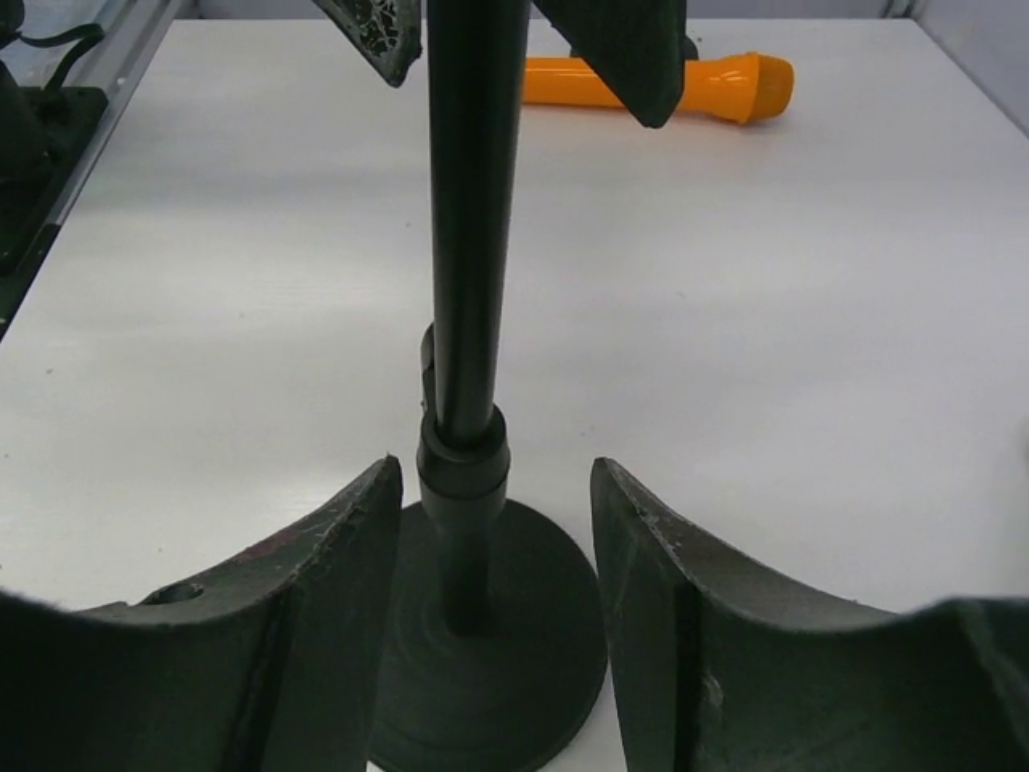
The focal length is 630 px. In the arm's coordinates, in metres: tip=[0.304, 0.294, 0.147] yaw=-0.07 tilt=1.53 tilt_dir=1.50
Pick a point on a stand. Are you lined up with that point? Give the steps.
Stand: pixel (494, 655)
Where the gripper would land if lowered vertically: (496, 502)
Gap right in the image ≈ 0.005 m
Gap up in the image ≈ -0.009 m
Image right, in the arm's axes = (cos(yaw), sin(yaw)) = (cos(-0.07), sin(-0.07)) = (0.998, -0.070)
Image up, in the arm's axes = (-sin(yaw), cos(yaw)) = (0.070, 0.998)
Move = gap right × image right + gap up × image up = 0.005 × (0.998, -0.070) + (-0.009) × (0.070, 0.998) = (0.004, -0.009) m
New position = tip + move = (0.304, 0.294) + (0.004, -0.009) = (0.308, 0.285) m
Distance to move = √(0.004² + (-0.009)²) = 0.010 m
Lined up (within 0.02 m)? 0.010 < 0.02, so yes
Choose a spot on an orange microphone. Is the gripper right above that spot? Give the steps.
Orange microphone: pixel (748, 87)
Where the gripper would land if lowered vertically: (496, 502)
Gap right in the image ≈ 0.179 m
Gap up in the image ≈ 0.377 m
Image right, in the arm's axes = (cos(yaw), sin(yaw)) = (cos(-0.07), sin(-0.07)) = (0.998, -0.070)
Image up, in the arm's axes = (-sin(yaw), cos(yaw)) = (0.070, 0.998)
Move = gap right × image right + gap up × image up = 0.179 × (0.998, -0.070) + 0.377 × (0.070, 0.998) = (0.205, 0.364) m
New position = tip + move = (0.304, 0.294) + (0.205, 0.364) = (0.509, 0.658) m
Distance to move = √(0.205² + 0.364²) = 0.418 m
Lined up (within 0.02 m)? 0.418 ≥ 0.02, so no
